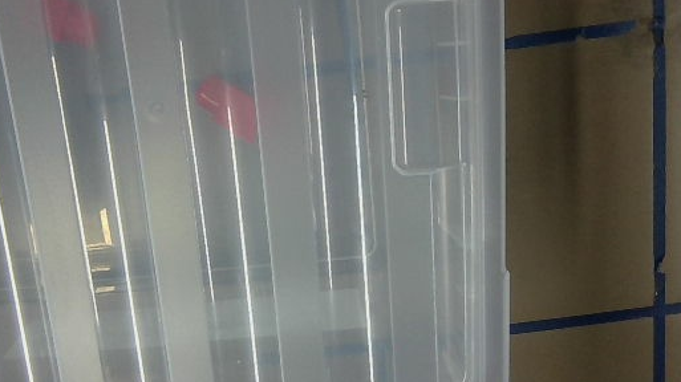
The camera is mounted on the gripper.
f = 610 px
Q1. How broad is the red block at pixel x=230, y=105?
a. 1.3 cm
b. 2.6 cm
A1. b.

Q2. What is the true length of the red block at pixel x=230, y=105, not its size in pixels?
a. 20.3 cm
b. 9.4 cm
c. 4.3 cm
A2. c.

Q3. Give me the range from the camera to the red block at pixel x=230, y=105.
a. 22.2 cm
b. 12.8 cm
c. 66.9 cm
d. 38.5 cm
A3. d.

